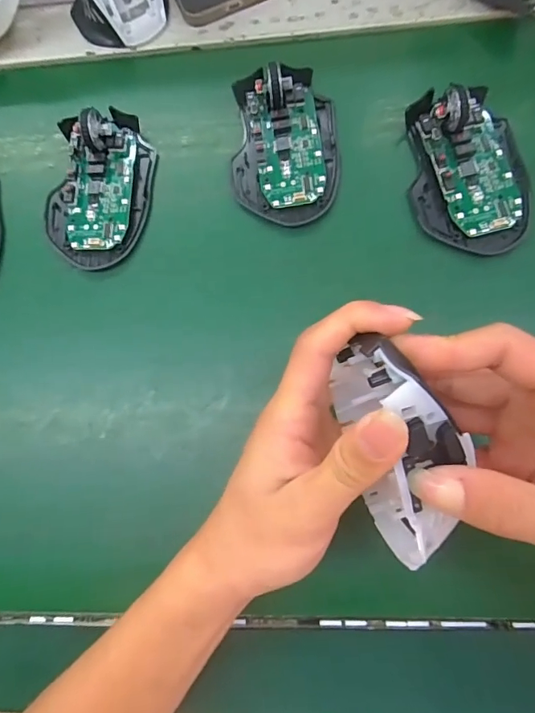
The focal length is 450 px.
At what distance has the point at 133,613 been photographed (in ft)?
0.71

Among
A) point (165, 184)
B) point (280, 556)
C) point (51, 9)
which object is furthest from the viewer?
point (51, 9)

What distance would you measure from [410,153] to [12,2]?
0.30m

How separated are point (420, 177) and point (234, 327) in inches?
6.35

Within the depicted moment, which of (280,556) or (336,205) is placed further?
(336,205)

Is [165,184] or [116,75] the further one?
[116,75]

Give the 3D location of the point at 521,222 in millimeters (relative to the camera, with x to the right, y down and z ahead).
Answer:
(163, -86, 290)

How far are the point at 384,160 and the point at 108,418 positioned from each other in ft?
0.84

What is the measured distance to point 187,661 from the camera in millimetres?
213

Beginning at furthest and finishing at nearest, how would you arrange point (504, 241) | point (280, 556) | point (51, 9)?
point (51, 9) > point (504, 241) > point (280, 556)

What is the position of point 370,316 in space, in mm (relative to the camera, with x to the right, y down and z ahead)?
(41, -16, 181)

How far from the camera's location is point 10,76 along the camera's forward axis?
14.86 inches

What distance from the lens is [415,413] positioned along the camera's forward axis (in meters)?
0.17

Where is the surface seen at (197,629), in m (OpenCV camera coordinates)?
(-0.032, 0.124, 0.205)

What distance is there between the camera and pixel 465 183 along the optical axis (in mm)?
296

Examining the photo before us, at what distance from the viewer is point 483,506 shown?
0.537 feet

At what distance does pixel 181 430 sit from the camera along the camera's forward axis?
11.50 inches

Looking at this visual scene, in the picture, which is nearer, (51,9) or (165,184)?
(165,184)

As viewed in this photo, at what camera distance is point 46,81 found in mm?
376

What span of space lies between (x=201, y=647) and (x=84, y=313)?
0.714 ft

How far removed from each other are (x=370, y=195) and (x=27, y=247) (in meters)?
0.24

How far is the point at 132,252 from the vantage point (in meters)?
0.32

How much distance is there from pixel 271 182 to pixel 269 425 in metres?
0.18
